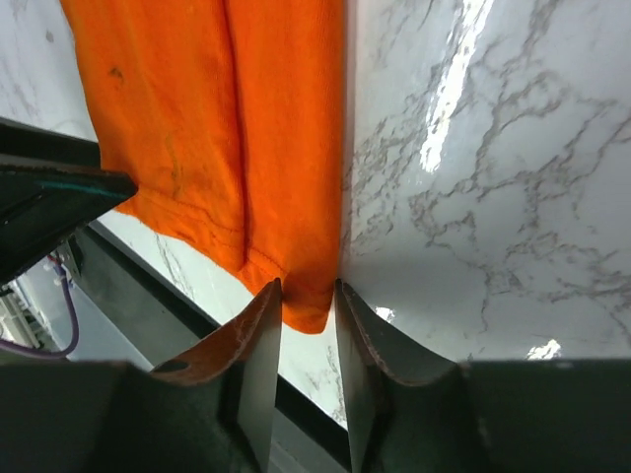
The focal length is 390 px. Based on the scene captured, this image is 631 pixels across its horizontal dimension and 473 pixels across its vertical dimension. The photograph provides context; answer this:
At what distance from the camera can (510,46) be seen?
0.082m

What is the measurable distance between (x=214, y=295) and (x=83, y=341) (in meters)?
0.483

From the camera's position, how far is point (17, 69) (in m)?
0.286

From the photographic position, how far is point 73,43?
0.211 m

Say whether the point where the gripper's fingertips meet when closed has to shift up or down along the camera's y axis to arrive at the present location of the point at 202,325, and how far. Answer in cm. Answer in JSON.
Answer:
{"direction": "down", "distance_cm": 4.1}

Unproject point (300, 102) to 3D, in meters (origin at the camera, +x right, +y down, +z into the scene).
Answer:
(-0.004, -0.041, 0.116)

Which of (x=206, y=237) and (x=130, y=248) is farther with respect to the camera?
(x=130, y=248)

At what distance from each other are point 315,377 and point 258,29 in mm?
157

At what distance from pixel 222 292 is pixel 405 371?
6.62 inches

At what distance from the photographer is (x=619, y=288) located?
8.8cm

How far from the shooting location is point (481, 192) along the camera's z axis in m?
0.099

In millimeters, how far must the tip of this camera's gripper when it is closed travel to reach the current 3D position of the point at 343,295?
25

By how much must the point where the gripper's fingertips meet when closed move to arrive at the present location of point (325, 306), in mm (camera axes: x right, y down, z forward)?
(7, 7, 4)

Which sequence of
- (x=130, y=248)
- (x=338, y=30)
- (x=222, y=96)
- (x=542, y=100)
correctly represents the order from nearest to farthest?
(x=542, y=100)
(x=338, y=30)
(x=222, y=96)
(x=130, y=248)

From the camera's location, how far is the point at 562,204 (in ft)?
0.289

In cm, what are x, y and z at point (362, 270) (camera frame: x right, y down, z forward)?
(1.8, 1.2, 14.0)

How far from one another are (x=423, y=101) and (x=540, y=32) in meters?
0.029

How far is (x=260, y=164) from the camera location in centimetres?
14.2

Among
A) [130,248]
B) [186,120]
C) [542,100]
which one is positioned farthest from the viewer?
[130,248]

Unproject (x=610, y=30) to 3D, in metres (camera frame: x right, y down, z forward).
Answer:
(0.055, -0.038, 0.071)

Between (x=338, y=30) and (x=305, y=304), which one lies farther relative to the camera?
(x=305, y=304)

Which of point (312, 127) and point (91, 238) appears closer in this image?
point (312, 127)

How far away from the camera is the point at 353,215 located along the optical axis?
13.2 cm

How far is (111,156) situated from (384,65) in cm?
16.7

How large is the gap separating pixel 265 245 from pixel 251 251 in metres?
0.011

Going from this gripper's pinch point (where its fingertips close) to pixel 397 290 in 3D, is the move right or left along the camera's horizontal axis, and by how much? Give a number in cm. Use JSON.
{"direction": "right", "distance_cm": 3.1}

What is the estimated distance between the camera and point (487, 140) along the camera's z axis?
93mm
